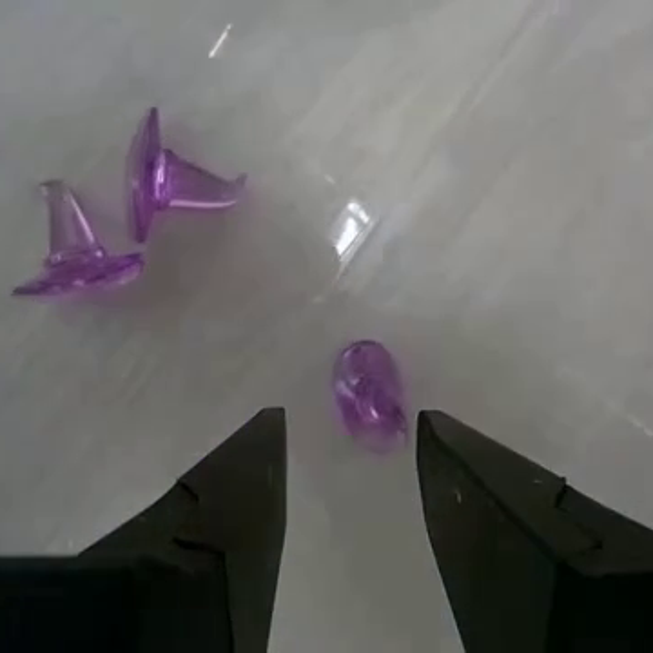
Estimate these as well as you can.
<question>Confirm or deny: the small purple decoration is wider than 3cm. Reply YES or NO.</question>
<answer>NO.</answer>
